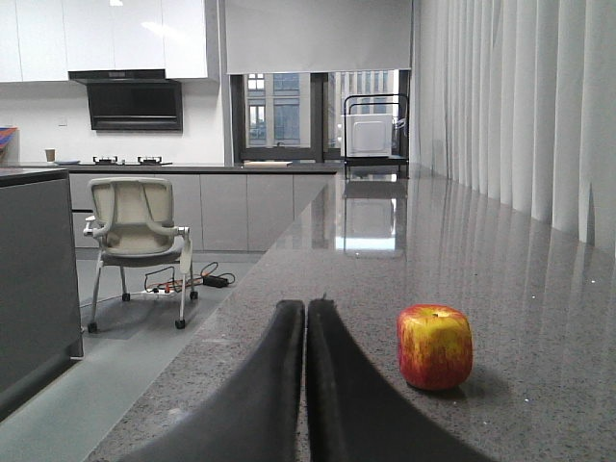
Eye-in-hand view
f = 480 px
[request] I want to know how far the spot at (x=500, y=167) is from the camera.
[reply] The spot at (x=500, y=167) sits 1626 mm from the camera.
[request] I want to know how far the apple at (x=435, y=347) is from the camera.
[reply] The apple at (x=435, y=347) sits 395 mm from the camera.
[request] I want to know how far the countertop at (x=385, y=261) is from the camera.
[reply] The countertop at (x=385, y=261) sits 866 mm from the camera.
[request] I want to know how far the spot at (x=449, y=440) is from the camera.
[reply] The spot at (x=449, y=440) sits 75 mm from the camera.
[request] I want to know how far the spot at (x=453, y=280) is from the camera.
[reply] The spot at (x=453, y=280) sits 738 mm from the camera.
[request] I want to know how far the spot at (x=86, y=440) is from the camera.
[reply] The spot at (x=86, y=440) sits 1708 mm from the camera.
